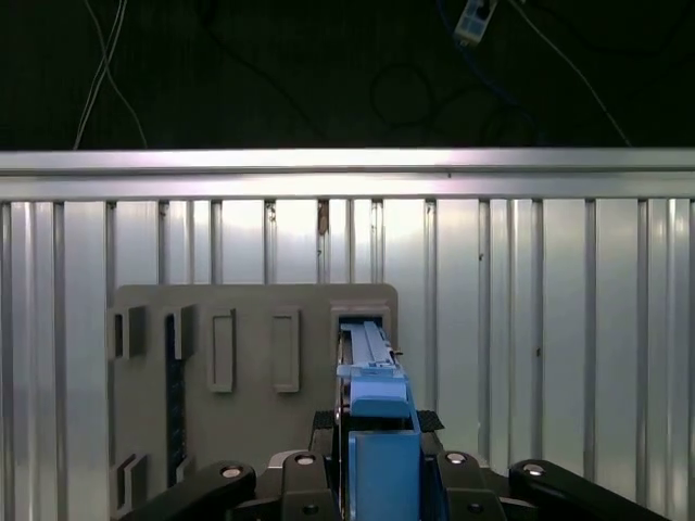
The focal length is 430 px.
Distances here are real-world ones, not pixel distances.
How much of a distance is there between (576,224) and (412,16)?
103.5cm

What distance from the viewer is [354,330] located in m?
0.238

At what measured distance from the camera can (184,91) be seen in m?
1.150

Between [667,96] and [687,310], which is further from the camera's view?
[667,96]

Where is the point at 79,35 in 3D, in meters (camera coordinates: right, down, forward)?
(-0.719, -0.624, 1.155)

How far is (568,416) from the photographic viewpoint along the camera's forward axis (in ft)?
1.045

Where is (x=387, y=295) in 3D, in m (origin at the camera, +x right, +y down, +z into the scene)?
(0.031, 0.022, 0.313)

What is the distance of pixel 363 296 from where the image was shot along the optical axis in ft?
1.023

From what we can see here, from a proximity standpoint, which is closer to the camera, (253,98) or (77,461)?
(77,461)

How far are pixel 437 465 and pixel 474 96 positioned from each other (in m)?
1.189

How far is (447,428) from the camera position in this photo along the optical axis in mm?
319

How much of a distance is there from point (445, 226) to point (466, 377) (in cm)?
11.3

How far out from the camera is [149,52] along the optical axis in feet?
3.778

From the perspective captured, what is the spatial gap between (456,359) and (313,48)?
41.82 inches

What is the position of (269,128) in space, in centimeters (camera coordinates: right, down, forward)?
(-20.0, -36.5, 114.9)

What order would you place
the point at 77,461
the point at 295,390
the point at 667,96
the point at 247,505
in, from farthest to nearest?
1. the point at 667,96
2. the point at 77,461
3. the point at 295,390
4. the point at 247,505

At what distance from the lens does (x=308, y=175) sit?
0.321 meters

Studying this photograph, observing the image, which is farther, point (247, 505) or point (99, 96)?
point (99, 96)

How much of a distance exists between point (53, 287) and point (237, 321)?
0.144 metres

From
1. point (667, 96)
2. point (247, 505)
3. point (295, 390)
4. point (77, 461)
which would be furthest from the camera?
point (667, 96)

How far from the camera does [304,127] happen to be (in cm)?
114.8

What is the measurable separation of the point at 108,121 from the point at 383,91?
747 millimetres

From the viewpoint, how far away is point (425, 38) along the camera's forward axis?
1139 mm
